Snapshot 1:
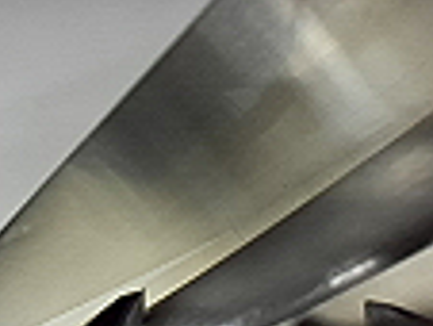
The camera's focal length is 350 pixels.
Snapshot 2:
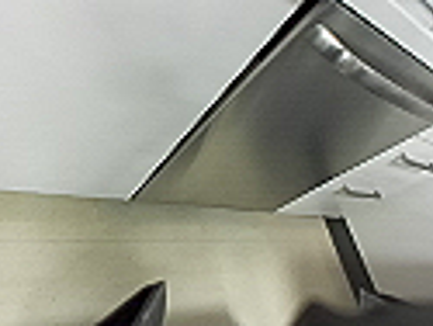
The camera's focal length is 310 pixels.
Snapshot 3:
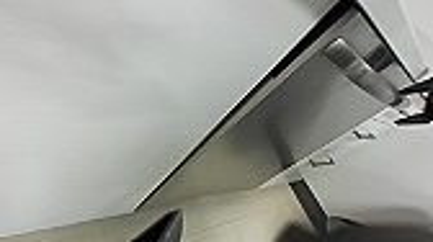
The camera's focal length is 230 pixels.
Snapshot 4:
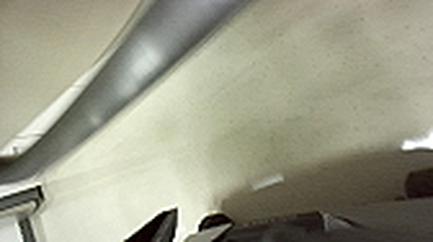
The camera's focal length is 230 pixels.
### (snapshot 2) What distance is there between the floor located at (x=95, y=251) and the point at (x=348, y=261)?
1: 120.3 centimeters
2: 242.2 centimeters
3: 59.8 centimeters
1

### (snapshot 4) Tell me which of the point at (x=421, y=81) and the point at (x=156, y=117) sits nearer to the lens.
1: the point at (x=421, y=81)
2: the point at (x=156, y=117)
1

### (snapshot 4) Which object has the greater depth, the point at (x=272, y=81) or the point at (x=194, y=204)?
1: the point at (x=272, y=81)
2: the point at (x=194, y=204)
2

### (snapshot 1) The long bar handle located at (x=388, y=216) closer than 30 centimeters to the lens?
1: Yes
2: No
1

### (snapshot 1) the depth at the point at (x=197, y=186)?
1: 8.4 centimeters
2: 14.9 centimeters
2

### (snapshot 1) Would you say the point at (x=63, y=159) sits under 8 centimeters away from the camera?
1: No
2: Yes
1

